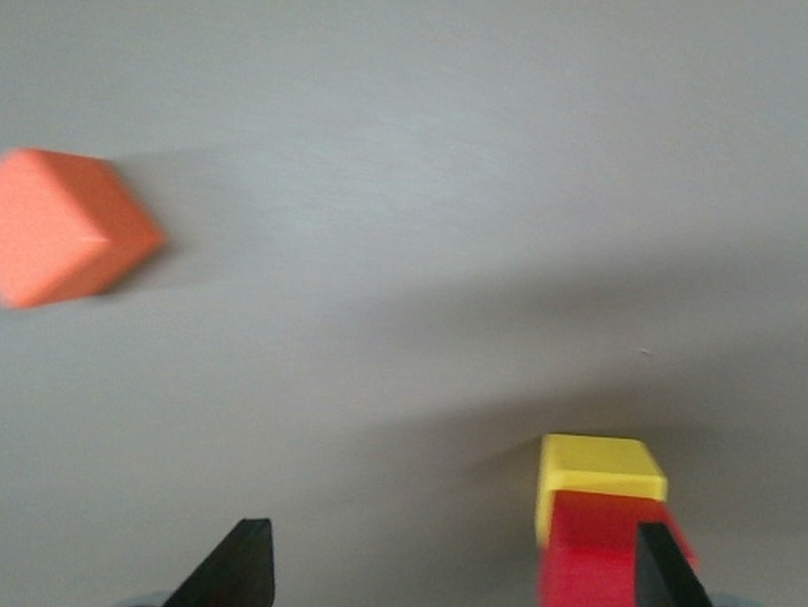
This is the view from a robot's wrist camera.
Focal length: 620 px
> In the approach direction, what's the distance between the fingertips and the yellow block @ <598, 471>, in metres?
0.112 m
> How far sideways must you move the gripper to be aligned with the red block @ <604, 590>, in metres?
0.050 m to the right
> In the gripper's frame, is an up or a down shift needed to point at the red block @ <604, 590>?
down
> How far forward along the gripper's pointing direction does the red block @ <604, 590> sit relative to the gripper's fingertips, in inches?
2.1 in
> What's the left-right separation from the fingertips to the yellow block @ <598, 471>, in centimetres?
5.7 cm to the right
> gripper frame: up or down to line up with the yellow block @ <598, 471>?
down
